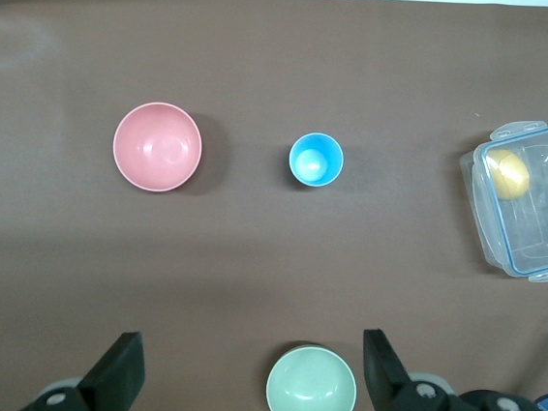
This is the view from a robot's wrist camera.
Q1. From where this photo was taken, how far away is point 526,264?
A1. approx. 22 in

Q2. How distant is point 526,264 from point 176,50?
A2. approx. 26 in

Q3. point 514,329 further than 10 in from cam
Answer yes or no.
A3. yes

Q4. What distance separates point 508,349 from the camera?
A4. approx. 24 in

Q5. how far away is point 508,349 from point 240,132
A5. approx. 22 in

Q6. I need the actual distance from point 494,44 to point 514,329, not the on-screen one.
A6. approx. 19 in

